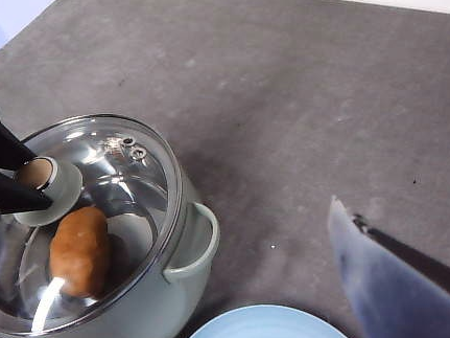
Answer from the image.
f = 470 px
Operator: Scanning the gripper right-to-left across the camera view, does it line up with the potato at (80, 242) before or after crossing where it is now?
Robot: after
Operator: Would you disagree or agree that, from the camera's view, the potato is not on the gripper's right?
Robot: agree
Operator: If a gradient fades the image to black at its top edge, which of the potato or the lid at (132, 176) would be dimmed more?
Robot: the lid
